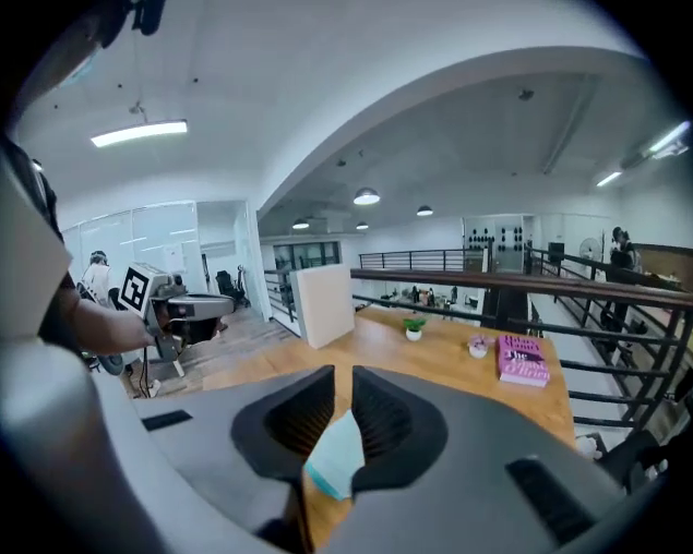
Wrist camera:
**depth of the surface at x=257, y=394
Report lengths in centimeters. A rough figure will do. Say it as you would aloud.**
six centimetres

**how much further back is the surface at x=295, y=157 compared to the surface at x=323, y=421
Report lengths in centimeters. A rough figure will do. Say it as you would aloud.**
one hundred forty-four centimetres

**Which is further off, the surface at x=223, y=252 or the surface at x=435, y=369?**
the surface at x=223, y=252

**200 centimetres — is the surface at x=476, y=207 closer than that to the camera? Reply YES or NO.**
NO

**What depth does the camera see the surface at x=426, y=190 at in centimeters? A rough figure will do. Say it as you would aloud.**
four hundred forty-five centimetres

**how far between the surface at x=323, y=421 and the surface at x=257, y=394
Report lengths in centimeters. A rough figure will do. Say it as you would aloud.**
five centimetres

